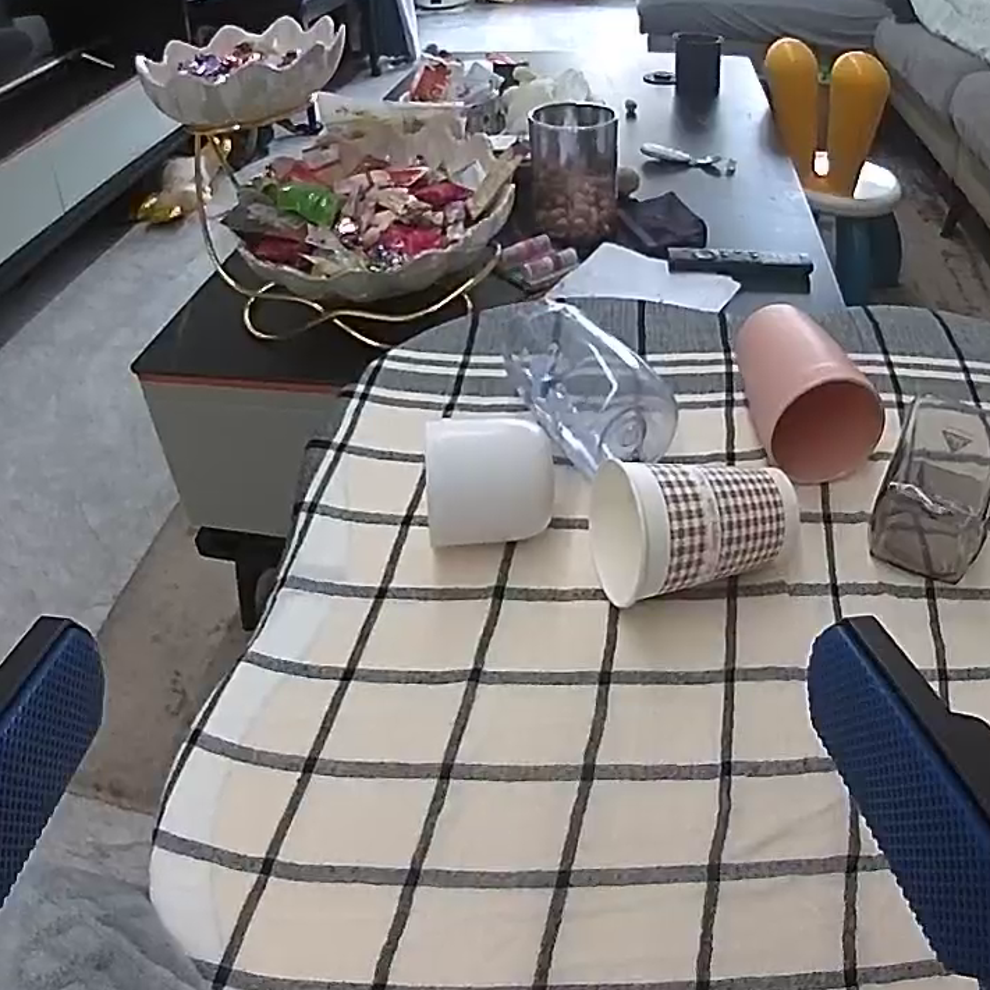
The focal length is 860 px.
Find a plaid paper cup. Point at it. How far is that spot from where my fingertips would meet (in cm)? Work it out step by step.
Where the fingertips would meet: at (451, 605), depth ≈ 13.1 cm
Plaid paper cup: at (696, 531), depth ≈ 37.9 cm
Ahead = object depth − fingertip depth = 37.9 − 13.1 = 24.8 cm
Right of the fingertips ≈ 11.2 cm
Down from the fingertips ≈ 3.3 cm
Straight-line distance = √(ahead² + right² + down²) = √(24.8² + 11.2² + 3.3²) = 27.4 cm
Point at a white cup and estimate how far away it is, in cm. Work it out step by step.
Location: (488, 482)
Edge pixels: (486, 416), (492, 545)
Size in the image = √((492 − 486)² + (545 − 416)²) = 129 px
Actual size ≈ 6.7 cm
Depth = focal length × actual size / size in the image = 860 × 6.7 / 129 = 44.7 cm
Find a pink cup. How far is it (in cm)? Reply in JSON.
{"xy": [808, 391], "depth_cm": 46.6}
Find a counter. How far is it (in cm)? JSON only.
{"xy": [745, 830], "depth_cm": 30.2}
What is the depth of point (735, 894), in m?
0.279
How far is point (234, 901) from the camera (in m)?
0.292
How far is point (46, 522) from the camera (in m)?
1.212
